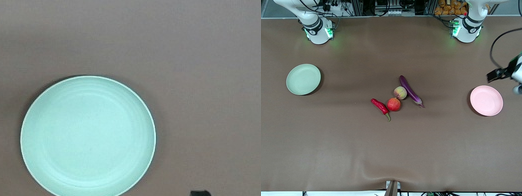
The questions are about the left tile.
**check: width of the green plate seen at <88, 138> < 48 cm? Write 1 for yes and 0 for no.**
1

